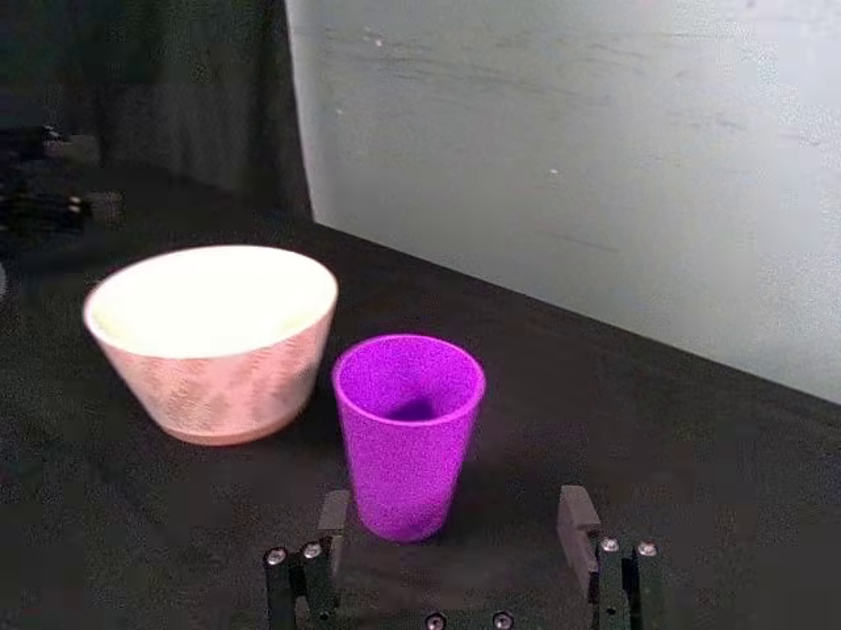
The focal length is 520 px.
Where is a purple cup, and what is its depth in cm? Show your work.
Location: (410, 390)
Opposite edges: (400, 335), (436, 530)
Apparent size = √((436 - 400)² + (530 - 335)²) = 198 px
True size ≈ 10.0 cm
Depth = focal length · true size / apparent size = 520 · 10.0 / 198 = 26.3 cm
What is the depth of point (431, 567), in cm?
24.7
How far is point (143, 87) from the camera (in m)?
0.822
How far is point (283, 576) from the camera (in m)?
0.129
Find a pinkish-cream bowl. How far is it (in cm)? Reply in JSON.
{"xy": [212, 331], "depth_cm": 35.3}
